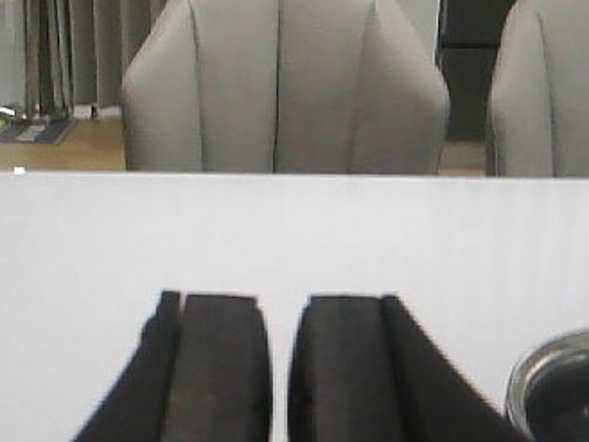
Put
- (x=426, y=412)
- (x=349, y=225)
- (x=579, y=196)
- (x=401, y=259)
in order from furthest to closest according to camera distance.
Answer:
(x=579, y=196) → (x=349, y=225) → (x=401, y=259) → (x=426, y=412)

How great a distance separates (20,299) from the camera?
0.618 meters

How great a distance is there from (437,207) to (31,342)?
1.351ft

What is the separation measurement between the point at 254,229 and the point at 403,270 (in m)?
0.142

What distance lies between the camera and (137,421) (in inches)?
3.24

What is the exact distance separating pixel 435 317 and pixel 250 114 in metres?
0.727

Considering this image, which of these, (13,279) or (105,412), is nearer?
(105,412)

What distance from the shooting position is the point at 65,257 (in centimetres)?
68.6

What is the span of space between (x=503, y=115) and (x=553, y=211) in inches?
15.51

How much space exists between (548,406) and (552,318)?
25.1 cm

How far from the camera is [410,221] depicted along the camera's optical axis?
0.793 meters

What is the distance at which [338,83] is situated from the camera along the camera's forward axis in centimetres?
127.9

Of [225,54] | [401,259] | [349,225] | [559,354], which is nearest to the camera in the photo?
[559,354]

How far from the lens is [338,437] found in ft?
0.286

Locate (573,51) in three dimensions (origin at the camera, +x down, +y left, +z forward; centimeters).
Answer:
(-24.8, -40.7, 127.9)

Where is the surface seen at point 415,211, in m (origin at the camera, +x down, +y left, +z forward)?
(-0.009, -0.112, 0.818)

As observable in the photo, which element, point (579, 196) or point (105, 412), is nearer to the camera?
point (105, 412)

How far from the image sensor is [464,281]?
676 mm

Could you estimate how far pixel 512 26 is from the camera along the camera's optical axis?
1273 mm

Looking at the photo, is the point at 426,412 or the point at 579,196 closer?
the point at 426,412

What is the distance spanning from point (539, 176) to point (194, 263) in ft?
2.372

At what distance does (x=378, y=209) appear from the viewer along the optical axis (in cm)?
82.1

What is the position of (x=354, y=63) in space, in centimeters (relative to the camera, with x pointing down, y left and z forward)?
(-22.9, -8.8, 127.2)
